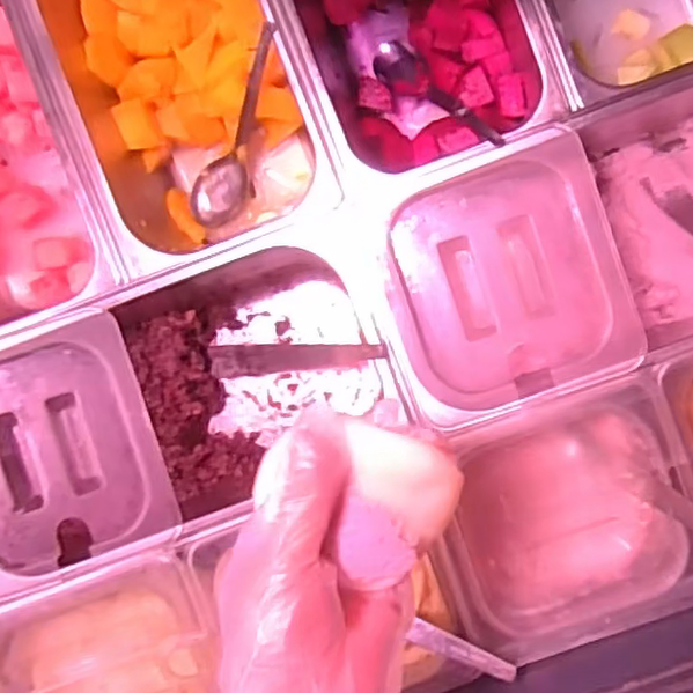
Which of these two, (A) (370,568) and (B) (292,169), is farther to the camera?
(B) (292,169)

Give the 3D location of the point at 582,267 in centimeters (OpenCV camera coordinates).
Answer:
(16.8, -5.6, 50.9)

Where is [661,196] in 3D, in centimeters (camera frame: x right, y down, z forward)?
(24.0, -11.5, 53.5)

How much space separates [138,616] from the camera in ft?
1.947

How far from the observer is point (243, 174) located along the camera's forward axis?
60.3 cm

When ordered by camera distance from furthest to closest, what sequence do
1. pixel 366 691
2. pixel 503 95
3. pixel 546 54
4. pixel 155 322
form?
pixel 155 322 → pixel 503 95 → pixel 546 54 → pixel 366 691

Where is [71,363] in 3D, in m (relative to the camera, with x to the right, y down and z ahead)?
(-0.187, 0.011, 0.554)

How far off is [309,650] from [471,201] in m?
0.302

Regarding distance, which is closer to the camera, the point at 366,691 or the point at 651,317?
the point at 366,691

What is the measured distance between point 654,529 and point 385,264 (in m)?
0.264

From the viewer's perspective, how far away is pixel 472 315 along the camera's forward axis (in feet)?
1.654

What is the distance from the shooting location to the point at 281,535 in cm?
32.6

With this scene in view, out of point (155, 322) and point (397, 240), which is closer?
point (397, 240)

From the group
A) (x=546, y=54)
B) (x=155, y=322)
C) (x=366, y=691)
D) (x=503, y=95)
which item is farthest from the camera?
(x=155, y=322)

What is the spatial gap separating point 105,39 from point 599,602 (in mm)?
541

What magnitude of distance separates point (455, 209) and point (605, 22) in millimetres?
209

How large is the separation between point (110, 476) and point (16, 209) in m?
0.239

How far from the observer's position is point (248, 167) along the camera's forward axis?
0.600 metres

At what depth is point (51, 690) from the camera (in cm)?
58.7

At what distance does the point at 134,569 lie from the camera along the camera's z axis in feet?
1.813

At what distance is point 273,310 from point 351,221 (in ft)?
0.472

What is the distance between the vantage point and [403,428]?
34.1cm

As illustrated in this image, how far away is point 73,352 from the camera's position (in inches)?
21.76
